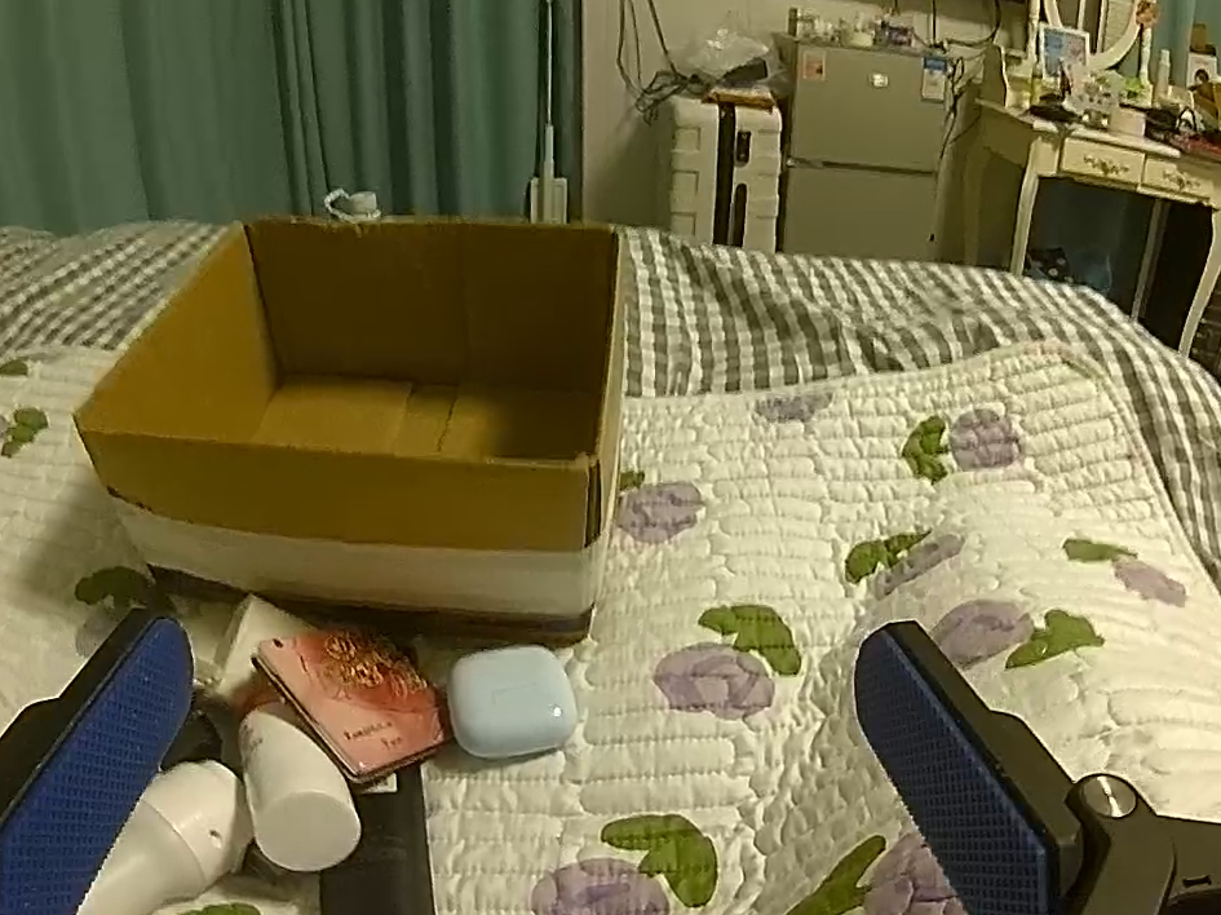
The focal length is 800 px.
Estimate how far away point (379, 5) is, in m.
2.165
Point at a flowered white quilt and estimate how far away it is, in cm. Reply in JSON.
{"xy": [853, 556], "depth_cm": 36.5}
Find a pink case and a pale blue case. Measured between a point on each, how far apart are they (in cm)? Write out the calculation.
Pink case: at (355, 698), depth ≈ 28.1 cm
Pale blue case: at (513, 701), depth ≈ 28.6 cm
Difference in the image plane ≈ 5.9 cm
Depth difference = 28.6 - 28.1 = 0.5 cm
Straight-line distance = √(difference in the image plane² + depth difference²) = √(5.9² + 0.5²) = 5.9 cm
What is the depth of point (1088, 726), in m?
0.173
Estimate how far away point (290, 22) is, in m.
2.152
